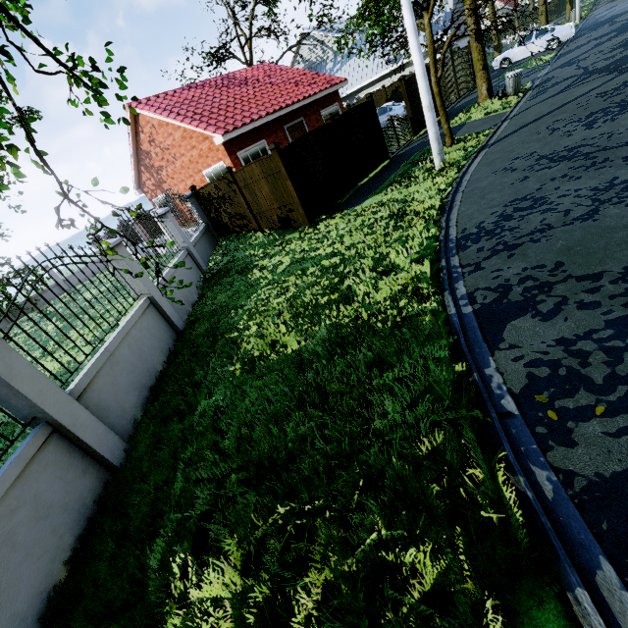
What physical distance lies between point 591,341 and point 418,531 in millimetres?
2503

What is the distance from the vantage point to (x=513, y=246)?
4.96 m

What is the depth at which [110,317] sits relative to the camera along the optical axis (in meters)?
11.2

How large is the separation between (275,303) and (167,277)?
12.1 ft

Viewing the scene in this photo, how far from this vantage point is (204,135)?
14.3m

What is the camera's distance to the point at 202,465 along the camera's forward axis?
3.75 meters

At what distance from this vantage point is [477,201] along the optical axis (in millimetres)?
6898

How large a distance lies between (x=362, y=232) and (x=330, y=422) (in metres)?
5.82

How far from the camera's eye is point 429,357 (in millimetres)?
3904

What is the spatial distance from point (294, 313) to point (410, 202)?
4898 millimetres

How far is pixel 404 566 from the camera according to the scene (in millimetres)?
2121

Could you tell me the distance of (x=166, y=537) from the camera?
3195 millimetres

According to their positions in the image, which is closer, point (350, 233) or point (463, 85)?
point (350, 233)

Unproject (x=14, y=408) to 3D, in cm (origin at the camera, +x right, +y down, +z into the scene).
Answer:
(-367, 116, 385)

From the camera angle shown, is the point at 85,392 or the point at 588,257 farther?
the point at 85,392

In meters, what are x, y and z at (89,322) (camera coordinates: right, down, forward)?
(-8.96, 0.33, 12.55)

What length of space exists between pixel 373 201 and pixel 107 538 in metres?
9.90

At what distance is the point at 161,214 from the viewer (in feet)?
32.2

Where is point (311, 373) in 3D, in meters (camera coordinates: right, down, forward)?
(-0.03, 0.82, 4.32)

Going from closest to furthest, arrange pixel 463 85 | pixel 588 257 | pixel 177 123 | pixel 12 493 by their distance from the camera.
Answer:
1. pixel 12 493
2. pixel 588 257
3. pixel 177 123
4. pixel 463 85

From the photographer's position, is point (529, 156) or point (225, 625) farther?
point (529, 156)

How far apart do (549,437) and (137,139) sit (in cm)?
2175

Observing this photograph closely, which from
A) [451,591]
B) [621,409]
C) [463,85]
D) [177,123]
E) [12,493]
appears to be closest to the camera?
[451,591]
